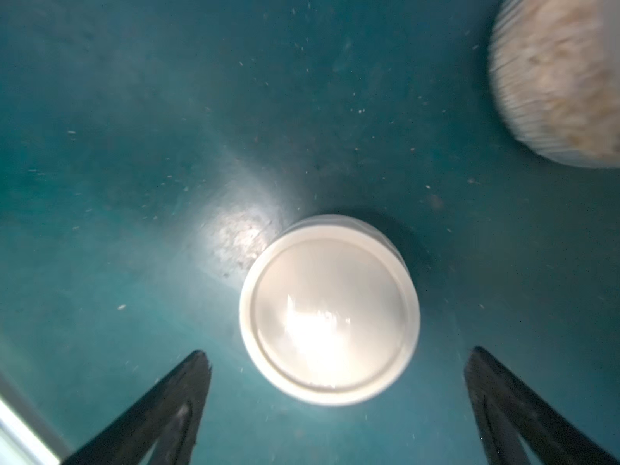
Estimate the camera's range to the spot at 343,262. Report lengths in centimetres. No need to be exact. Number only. 11
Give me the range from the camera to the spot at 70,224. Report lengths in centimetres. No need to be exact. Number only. 15
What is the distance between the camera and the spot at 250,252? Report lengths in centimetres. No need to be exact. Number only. 14
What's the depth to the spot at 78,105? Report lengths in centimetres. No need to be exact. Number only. 13
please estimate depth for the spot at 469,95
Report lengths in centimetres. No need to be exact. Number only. 10
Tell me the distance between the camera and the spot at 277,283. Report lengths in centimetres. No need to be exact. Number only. 12
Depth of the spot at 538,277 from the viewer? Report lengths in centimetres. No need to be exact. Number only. 12
